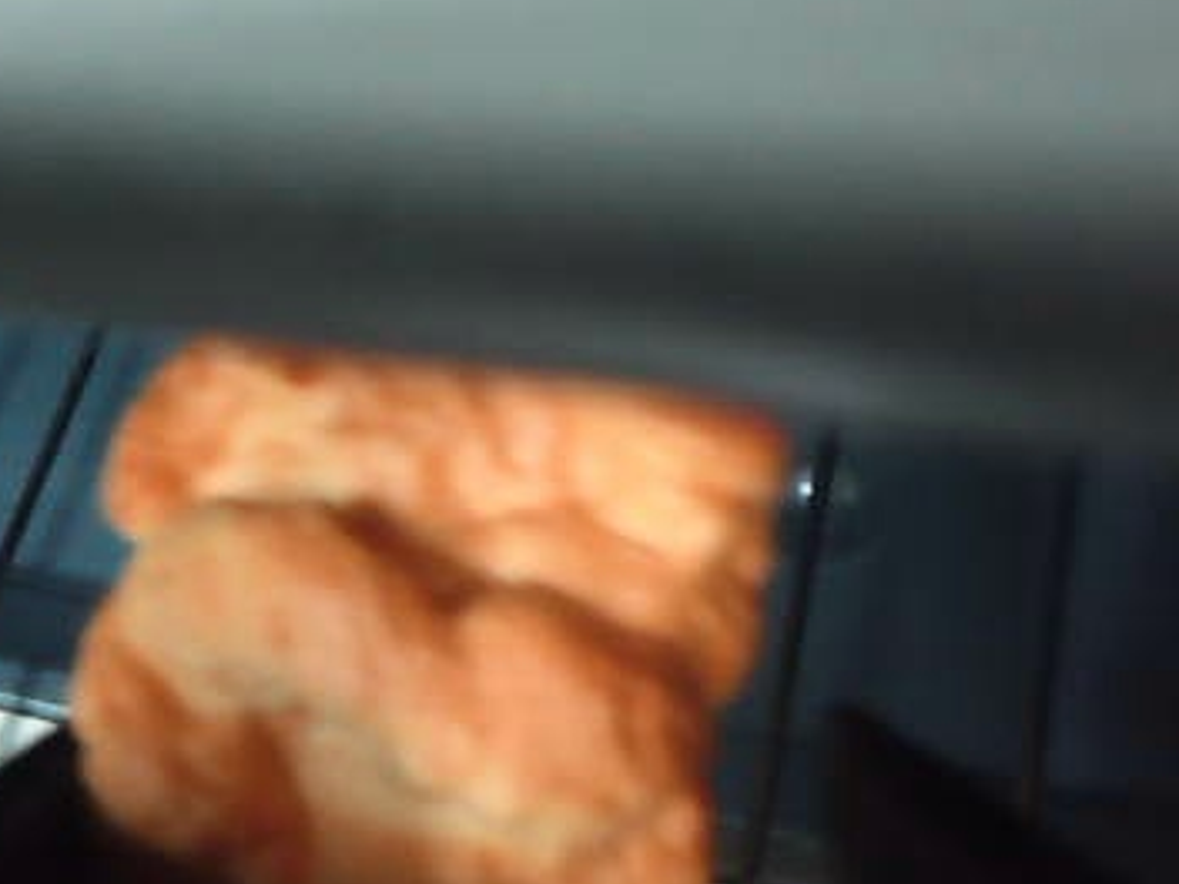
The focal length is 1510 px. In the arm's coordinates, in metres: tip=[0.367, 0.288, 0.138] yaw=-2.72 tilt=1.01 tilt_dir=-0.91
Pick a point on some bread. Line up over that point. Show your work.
Bread: pixel (417, 755)
Going straight down, the gripper lands at: (470, 759)
Offset right in the picture ≈ 0.004 m
Offset up in the picture ≈ -0.008 m
Picture right, in the arm's axes = (cos(yaw), sin(yaw)) = (cos(-2.72), sin(-2.72)) = (-0.912, -0.409)
Picture up, in the arm's axes = (-sin(yaw), cos(yaw)) = (0.409, -0.912)
Move = offset right * picture right + offset up * picture up = 0.004 * (-0.912, -0.409) + (-0.008) * (0.409, -0.912) = (-0.007, 0.006) m
Target = tip + move = (0.367, 0.288) + (-0.007, 0.006) = (0.360, 0.294) m
Length of the move = sqrt((-0.007)^2 + 0.006^2) = 0.009 m
Lined up before moving (within 0.02 m)? 0.009 < 0.02, so yes
